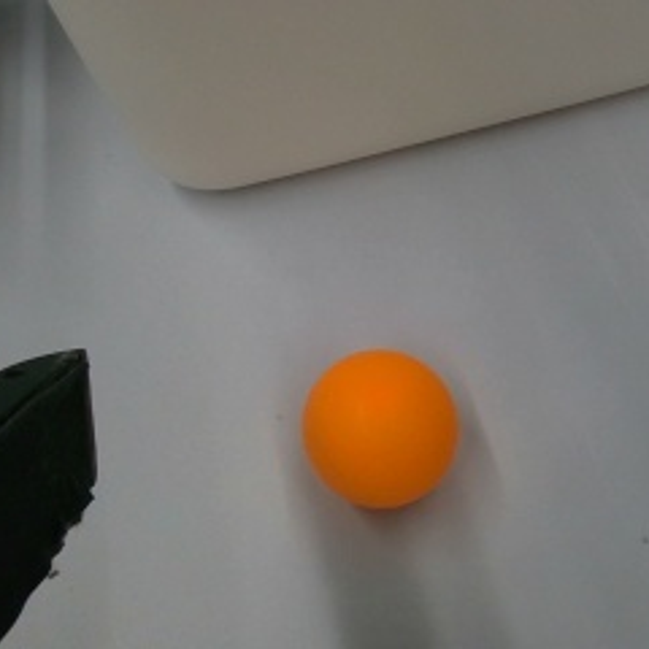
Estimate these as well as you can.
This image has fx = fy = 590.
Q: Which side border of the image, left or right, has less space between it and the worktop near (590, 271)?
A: Right
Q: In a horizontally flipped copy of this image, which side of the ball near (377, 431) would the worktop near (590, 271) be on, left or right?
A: Left
